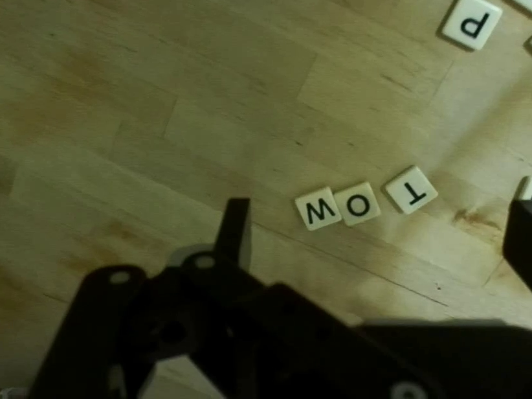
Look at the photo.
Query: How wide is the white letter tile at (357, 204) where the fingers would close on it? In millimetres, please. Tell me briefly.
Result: My estimate is 19 millimeters.
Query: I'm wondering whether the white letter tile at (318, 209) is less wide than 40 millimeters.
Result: Yes
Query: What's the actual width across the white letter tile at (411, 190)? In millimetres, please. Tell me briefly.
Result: Probably around 19 millimeters.
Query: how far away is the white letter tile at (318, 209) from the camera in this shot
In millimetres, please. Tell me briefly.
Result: The depth is 239 millimeters.
